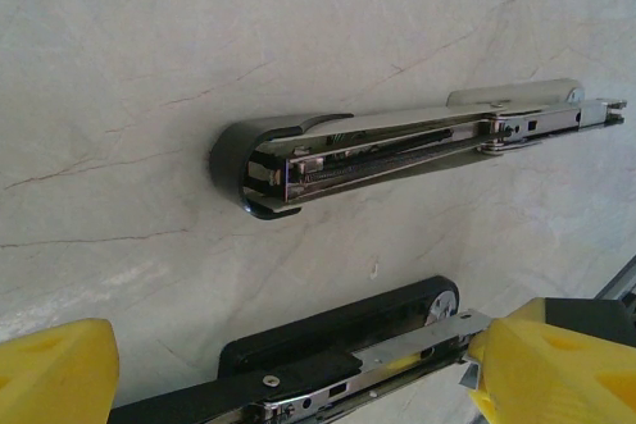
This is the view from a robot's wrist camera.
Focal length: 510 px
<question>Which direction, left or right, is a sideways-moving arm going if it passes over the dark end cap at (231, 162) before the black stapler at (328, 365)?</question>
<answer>right</answer>
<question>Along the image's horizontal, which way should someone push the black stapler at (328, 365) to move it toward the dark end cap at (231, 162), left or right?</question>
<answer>left</answer>
